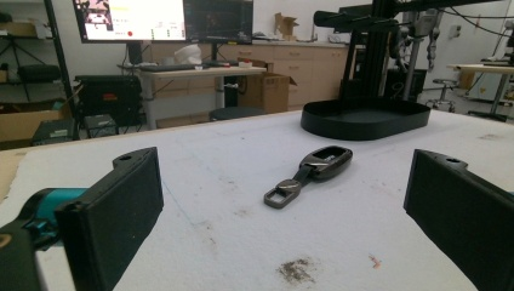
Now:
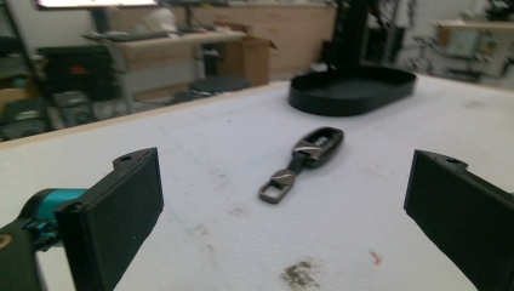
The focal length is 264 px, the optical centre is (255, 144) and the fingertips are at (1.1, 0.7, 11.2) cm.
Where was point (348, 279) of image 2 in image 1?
[344, 278]
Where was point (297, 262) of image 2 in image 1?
[295, 259]
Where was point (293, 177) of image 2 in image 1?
[299, 188]
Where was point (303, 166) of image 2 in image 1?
[310, 179]
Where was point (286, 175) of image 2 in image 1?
[292, 186]
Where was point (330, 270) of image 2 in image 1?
[327, 269]
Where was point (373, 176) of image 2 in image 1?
[379, 192]
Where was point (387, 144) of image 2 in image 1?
[396, 166]
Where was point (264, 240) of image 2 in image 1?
[265, 238]
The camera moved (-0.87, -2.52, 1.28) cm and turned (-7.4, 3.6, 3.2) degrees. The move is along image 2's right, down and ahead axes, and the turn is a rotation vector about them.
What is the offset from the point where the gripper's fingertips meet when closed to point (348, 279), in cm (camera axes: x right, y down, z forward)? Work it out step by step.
Match in image 1: (344, 278)
Lens distortion: small
Corrected for the turn = (344, 278) rotated by (7.4, -3.6, -3.2) degrees = (328, 231)
Shift in y = 231 - 279 = -48 px
Pixels from centre = 231 - 144 = 87 px
Depth = (focal length * move down - pixels from centre * move ahead) / shift = (264 * (-2.52) - 87 * 1.28) / (-48) = (-665.28 - 111.36) / (-48) = -776.64 / (-48) = 16.2 cm
Right of the camera = (x - centre x) * depth / focal length = (348 - 255) * 16.2 / 264 = 5.7 cm
Down from the camera = (y - centre y) * depth / focal length = (279 - 144) * 16.2 / 264 = 8.3 cm
From the fingertips = (right, down, depth) - fingertips = (5.7, 8.3, 16.2) - (1.1, 0.7, 11.2) = (4.6, 7.6, 5.0) cm
Would closing now pinch that exact spot? no
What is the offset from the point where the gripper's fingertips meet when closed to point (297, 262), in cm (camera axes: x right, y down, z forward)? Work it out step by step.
Match in image 1: (295, 259)
Lens distortion: small
Corrected for the turn = (295, 259) rotated by (7.4, -3.6, -3.2) degrees = (282, 218)
Shift in y = 218 - 262 = -44 px
Pixels from centre = 218 - 144 = 74 px
Depth = (focal length * move down - pixels from centre * move ahead) / shift = (264 * (-2.52) - 74 * 1.28) / (-44) = (-665.28 - 94.72) / (-44) = -760 / (-44) = 17.3 cm
Right of the camera = (x - centre x) * depth / focal length = (297 - 255) * 17.3 / 264 = 2.8 cm
Down from the camera = (y - centre y) * depth / focal length = (262 - 144) * 17.3 / 264 = 7.7 cm
From the fingertips = (right, down, depth) - fingertips = (2.8, 7.7, 17.3) - (1.1, 0.7, 11.2) = (1.7, 7.0, 6.1) cm
Would closing now pinch that exact spot? no
